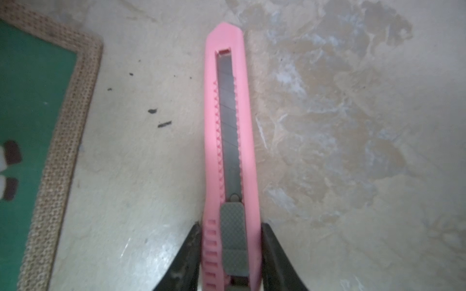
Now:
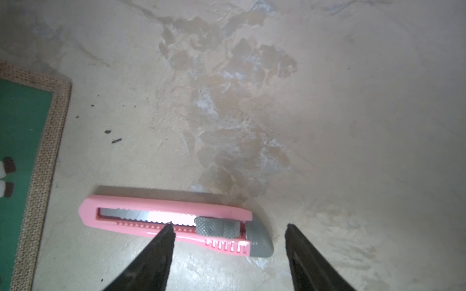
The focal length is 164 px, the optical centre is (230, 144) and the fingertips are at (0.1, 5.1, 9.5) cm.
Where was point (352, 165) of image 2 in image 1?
out of view
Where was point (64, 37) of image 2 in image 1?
out of view
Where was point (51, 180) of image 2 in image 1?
[71, 177]
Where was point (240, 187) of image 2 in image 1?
[337, 195]
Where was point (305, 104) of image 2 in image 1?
[425, 83]
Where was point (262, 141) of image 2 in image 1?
[367, 132]
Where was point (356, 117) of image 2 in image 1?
out of view
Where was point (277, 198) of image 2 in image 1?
[389, 211]
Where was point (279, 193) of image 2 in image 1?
[392, 204]
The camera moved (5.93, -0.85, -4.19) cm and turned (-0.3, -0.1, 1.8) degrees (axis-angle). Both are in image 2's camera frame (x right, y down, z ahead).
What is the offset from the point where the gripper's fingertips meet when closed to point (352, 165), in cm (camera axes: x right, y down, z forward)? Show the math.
Match in image 1: out of view, so can't triangulate
Depth: about 14.6 cm
Right of the camera = (x - centre x) * depth / focal length = (352 - 230) * 14.6 / 164 = 10.9 cm
Down from the camera = (y - centre y) * depth / focal length = (165 - 144) * 14.6 / 164 = 1.9 cm
Offset = (right, down, depth) - fingertips = (10.9, 1.9, 14.6) - (0.1, 5.1, 9.5) = (10.8, -3.2, 5.1) cm
Would the fingertips close on that exact spot? no
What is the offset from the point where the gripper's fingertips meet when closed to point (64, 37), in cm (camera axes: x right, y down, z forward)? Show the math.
Match in image 1: out of view, so can't triangulate
Depth: about 15.2 cm
Right of the camera: about -15.4 cm
Down from the camera: about -9.3 cm
Offset = (right, down, depth) - fingertips = (-15.4, -9.3, 15.2) - (0.1, 5.1, 9.5) = (-15.5, -14.4, 5.7) cm
Would the fingertips close on that exact spot? no
